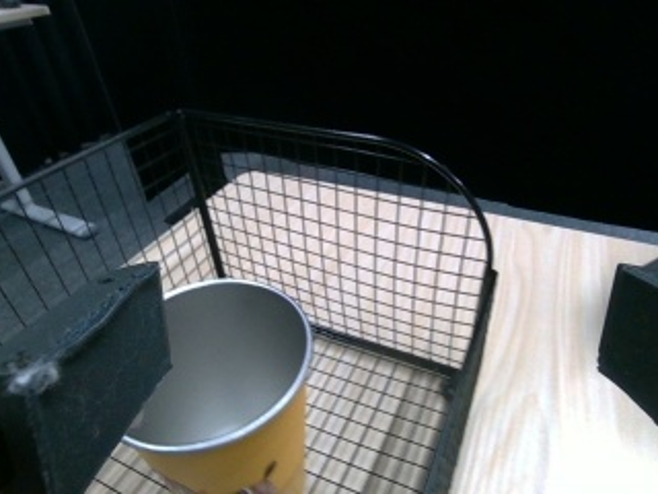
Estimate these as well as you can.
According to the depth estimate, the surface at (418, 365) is 12.2 inches from the camera.
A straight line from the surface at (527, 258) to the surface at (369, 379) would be 7.9 inches long.
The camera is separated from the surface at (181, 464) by 5.9 inches.
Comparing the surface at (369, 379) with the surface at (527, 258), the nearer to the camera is the surface at (369, 379).
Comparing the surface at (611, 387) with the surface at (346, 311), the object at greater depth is the surface at (346, 311).
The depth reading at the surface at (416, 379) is 11.9 inches.
